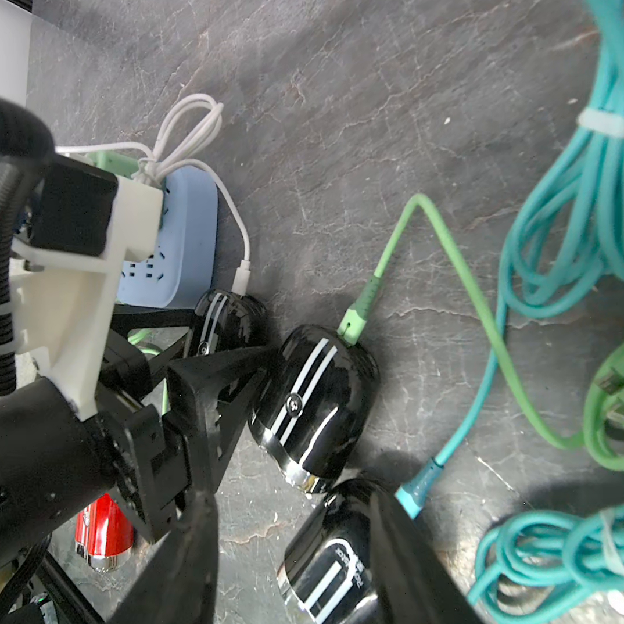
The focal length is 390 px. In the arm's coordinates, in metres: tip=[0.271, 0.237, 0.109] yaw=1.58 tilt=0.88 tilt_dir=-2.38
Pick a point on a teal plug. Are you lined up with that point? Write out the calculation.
Teal plug: at (413, 492)
Going straight down, the gripper lands at: (441, 441)
Offset right in the picture ~ -0.007 m
Offset up in the picture ~ -0.018 m
Picture right, in the arm's axes = (cos(yaw), sin(yaw)) = (cos(1.58), sin(1.58)) = (-0.009, 1.000)
Picture up, in the arm's axes = (-sin(yaw), cos(yaw)) = (-1.000, -0.009)
Move = offset right * picture right + offset up * picture up = -0.007 * (-0.009, 1.000) + (-0.018) * (-1.000, -0.009) = (0.018, -0.007) m
Goal = tip + move = (0.271, 0.237) + (0.018, -0.007) = (0.289, 0.230) m
Distance to move = sqrt(0.018**2 + (-0.007)**2) = 0.019 m
Lined up (within 0.02 m)? 0.019 < 0.02, so yes
